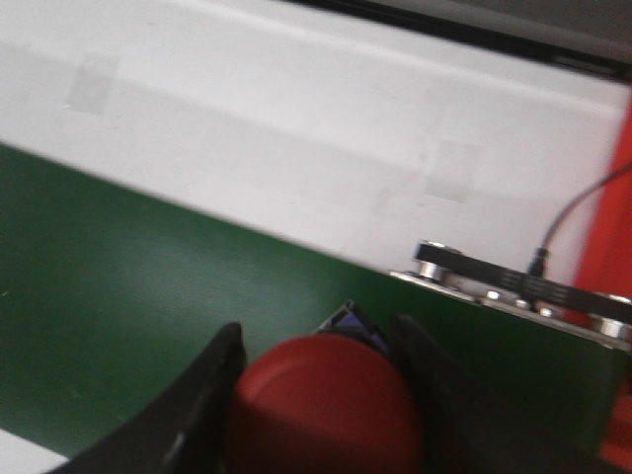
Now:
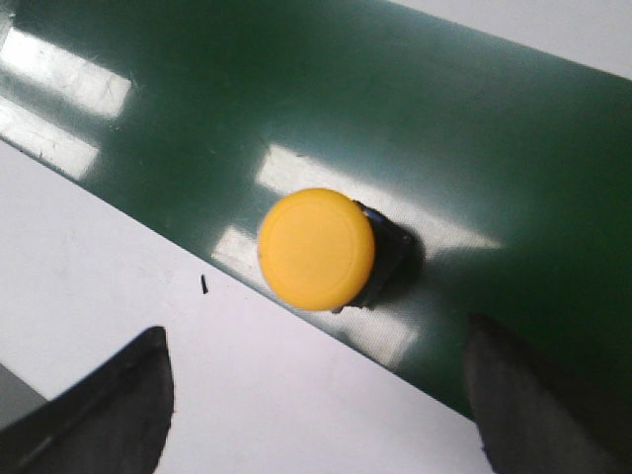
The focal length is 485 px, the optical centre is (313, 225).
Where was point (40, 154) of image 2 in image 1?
out of view
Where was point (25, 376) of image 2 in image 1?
out of view
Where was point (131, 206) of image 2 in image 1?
out of view
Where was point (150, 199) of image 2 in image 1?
out of view
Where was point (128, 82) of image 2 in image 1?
out of view
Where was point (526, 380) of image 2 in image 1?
on the gripper
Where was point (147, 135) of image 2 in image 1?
out of view
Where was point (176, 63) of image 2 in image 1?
out of view
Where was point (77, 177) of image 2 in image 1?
out of view
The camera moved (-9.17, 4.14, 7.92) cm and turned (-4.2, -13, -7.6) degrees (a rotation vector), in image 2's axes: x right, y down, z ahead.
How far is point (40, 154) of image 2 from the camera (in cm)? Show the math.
Match in image 1: out of view, so can't triangulate
Depth by eye ≈ 29.0 cm
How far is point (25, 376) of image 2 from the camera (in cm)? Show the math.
Match in image 1: out of view, so can't triangulate
Depth by eye ≈ 36.6 cm
